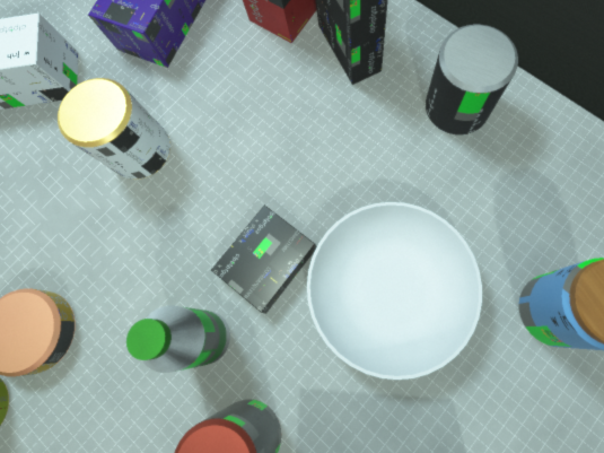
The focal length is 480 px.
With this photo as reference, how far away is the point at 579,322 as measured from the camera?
365 mm

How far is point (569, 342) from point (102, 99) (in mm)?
480

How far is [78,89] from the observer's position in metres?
0.476

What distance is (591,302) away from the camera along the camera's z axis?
358 mm

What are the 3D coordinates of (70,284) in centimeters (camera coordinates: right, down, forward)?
(-25.3, 6.1, 55.1)

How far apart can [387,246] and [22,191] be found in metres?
0.430

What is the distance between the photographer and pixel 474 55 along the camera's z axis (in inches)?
17.19

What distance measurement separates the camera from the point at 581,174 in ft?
1.676

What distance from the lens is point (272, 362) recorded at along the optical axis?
50.9cm

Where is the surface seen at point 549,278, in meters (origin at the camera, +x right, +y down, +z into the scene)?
(0.221, 0.046, 0.427)

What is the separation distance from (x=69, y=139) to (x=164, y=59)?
174 mm

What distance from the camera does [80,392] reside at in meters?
0.525

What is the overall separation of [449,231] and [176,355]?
27.5 centimetres

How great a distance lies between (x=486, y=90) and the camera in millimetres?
431

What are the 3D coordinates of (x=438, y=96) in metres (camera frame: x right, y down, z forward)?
(0.141, -0.134, 0.481)

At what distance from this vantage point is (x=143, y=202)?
562 mm
